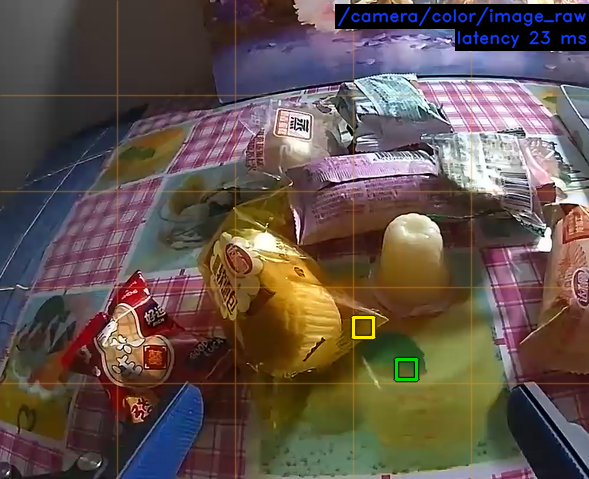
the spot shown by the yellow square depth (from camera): 0.135 m.
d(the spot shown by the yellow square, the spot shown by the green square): 0.039 m.
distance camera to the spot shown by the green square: 0.152 m.
